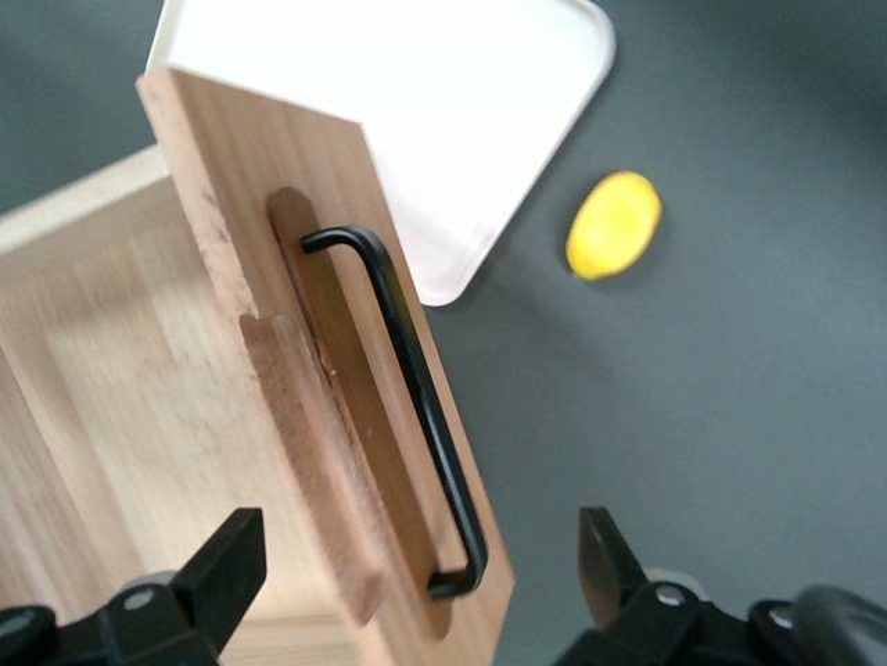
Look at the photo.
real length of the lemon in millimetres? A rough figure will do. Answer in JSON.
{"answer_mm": 86}
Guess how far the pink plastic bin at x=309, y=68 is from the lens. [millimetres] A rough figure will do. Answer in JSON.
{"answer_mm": null}
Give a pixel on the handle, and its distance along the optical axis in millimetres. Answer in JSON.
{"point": [427, 403], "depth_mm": 203}
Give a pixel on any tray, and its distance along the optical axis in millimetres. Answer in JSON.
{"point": [416, 97], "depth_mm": 446}
